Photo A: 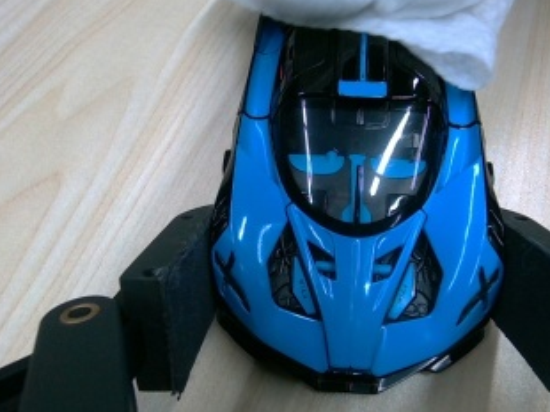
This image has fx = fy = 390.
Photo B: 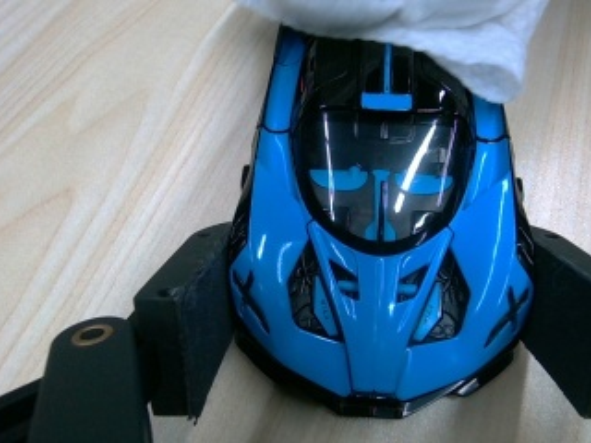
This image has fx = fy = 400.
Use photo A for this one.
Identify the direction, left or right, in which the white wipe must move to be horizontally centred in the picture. left
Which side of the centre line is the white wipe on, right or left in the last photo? right
